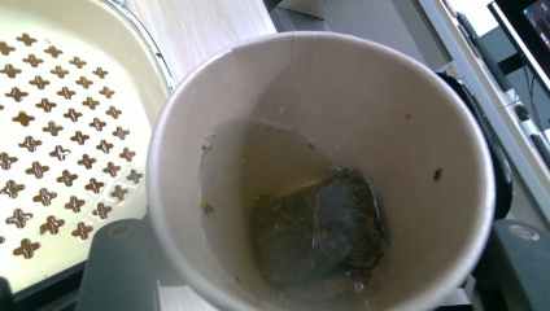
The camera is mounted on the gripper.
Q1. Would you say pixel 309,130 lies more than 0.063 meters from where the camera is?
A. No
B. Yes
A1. B

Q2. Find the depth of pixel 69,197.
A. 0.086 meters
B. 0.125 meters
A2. B

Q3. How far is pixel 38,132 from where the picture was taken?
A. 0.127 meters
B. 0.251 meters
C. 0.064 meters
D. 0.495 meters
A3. A

